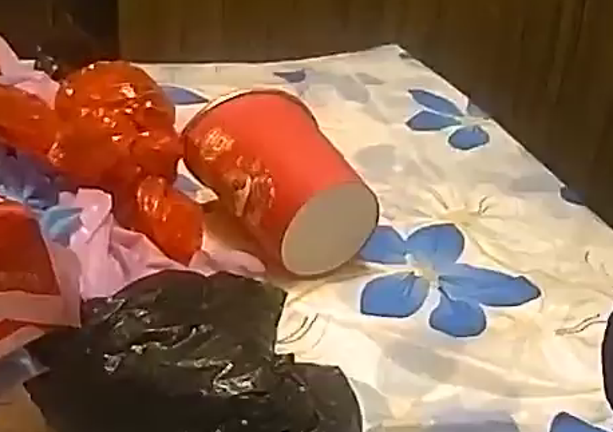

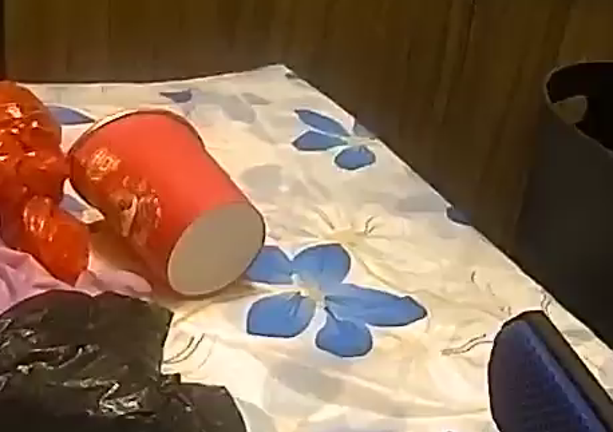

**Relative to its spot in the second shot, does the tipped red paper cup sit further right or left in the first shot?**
Right

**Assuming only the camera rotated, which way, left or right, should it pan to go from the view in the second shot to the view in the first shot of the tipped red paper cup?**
Left

